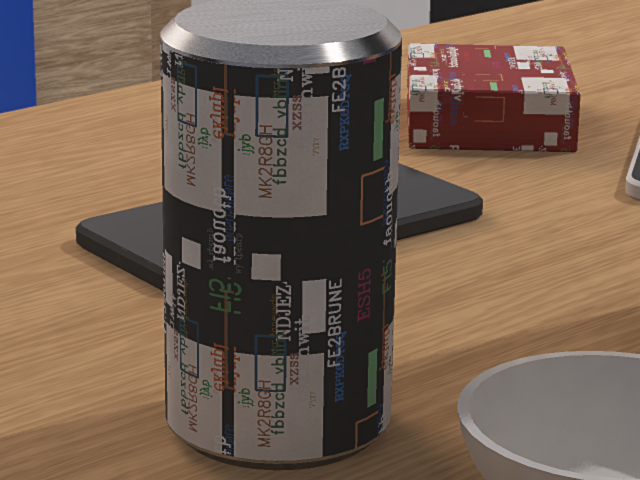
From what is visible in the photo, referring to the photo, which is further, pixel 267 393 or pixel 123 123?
pixel 123 123

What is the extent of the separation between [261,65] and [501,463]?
0.389 ft

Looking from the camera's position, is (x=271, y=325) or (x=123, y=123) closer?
(x=271, y=325)

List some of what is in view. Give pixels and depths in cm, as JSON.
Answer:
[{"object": "can", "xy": [279, 228], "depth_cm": 52.1}]

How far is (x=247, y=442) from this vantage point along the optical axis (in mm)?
543

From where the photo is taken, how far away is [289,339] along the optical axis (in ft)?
1.745

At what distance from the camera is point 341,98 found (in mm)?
513

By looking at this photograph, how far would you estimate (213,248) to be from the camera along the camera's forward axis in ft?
1.732

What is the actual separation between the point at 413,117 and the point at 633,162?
0.317 feet

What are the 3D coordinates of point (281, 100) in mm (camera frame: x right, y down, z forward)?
(-10, -36, 509)

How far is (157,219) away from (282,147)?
0.710 ft

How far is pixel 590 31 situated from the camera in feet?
3.420

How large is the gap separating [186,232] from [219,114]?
0.038 metres

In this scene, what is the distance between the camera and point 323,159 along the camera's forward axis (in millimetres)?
517

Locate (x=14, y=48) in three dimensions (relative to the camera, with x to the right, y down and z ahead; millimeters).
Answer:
(-476, -298, 3060)

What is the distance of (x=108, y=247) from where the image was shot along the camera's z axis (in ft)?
2.293

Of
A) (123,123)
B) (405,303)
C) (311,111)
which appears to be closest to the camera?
(311,111)

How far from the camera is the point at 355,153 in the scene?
52.1 centimetres
